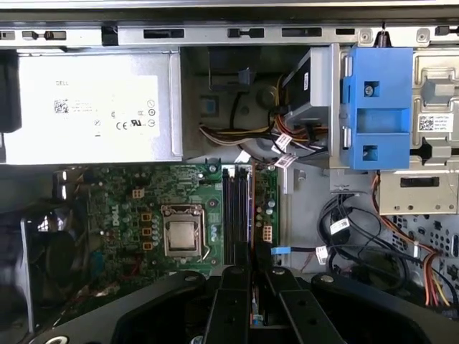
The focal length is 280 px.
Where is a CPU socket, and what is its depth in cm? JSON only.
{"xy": [182, 218], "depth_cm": 35.0}
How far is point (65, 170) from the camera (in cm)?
29.3
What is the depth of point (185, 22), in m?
0.186
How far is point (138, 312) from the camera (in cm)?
8.7
